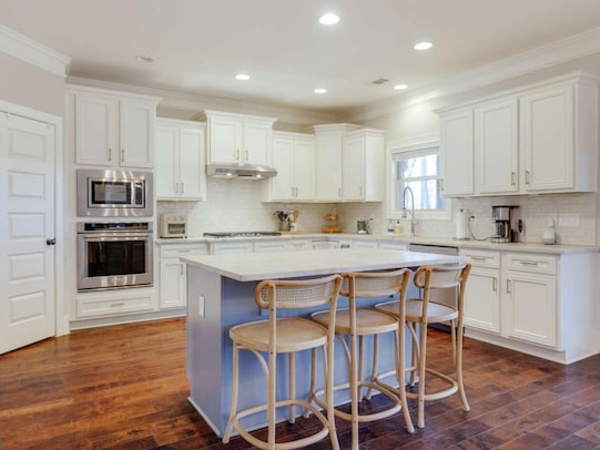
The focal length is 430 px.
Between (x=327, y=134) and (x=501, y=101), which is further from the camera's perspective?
(x=327, y=134)

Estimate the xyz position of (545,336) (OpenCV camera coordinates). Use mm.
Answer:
(2033, 926, 3615)

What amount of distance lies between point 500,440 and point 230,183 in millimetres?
4548

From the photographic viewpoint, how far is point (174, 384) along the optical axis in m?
3.08

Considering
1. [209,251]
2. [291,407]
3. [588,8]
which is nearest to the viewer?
[291,407]

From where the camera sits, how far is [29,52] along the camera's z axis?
12.6 feet

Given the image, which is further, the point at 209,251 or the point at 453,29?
the point at 209,251

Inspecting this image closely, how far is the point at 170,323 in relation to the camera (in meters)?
4.82

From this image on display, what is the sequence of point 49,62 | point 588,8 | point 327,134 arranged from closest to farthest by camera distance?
point 588,8
point 49,62
point 327,134

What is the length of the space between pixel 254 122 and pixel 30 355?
369 centimetres

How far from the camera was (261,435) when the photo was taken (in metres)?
2.37

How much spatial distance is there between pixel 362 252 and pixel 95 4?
2772 millimetres

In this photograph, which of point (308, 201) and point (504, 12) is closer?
point (504, 12)

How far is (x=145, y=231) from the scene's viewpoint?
4.77 metres

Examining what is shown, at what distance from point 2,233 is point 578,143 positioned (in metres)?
5.00

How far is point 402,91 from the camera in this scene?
5.62 meters

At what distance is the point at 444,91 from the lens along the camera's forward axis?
521 centimetres

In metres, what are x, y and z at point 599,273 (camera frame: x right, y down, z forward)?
(2.61, 0.42, 3.82)

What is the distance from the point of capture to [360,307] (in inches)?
111

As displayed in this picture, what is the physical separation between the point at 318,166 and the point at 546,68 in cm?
308

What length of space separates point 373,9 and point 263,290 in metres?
2.51

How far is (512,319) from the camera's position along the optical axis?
384cm

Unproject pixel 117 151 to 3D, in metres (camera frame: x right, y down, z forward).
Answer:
(-2.02, -0.81, 4.63)
